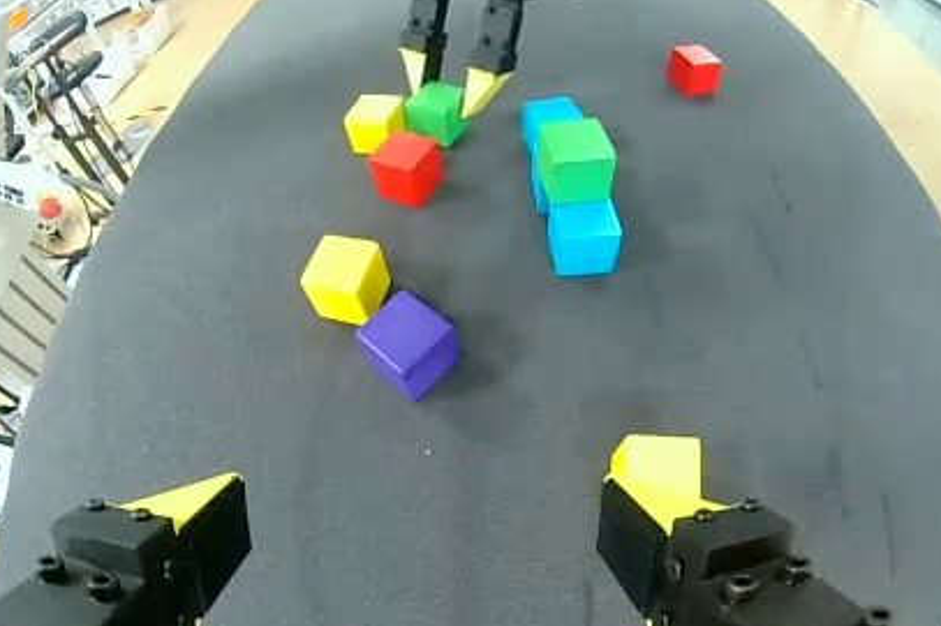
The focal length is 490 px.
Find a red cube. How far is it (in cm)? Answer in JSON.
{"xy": [408, 167], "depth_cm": 25.6}
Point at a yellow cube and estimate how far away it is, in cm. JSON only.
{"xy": [345, 280], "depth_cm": 21.7}
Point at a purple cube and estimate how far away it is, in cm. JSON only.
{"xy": [408, 338], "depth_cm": 19.8}
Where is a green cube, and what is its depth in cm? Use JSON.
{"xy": [576, 155], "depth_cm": 20.4}
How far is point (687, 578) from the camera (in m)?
0.062
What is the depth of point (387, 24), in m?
0.427
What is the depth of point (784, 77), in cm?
32.7
